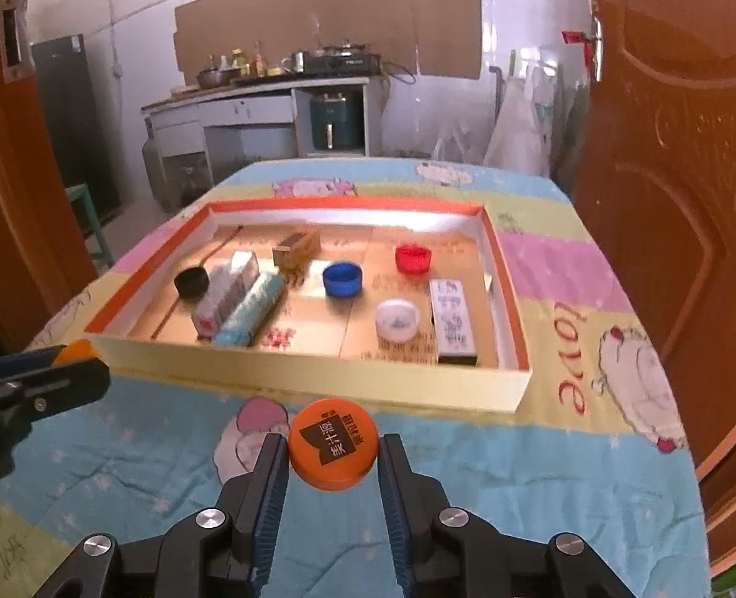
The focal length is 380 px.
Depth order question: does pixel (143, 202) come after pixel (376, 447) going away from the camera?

yes

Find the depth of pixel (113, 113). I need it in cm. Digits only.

211.7

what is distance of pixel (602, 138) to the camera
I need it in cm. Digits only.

78.2

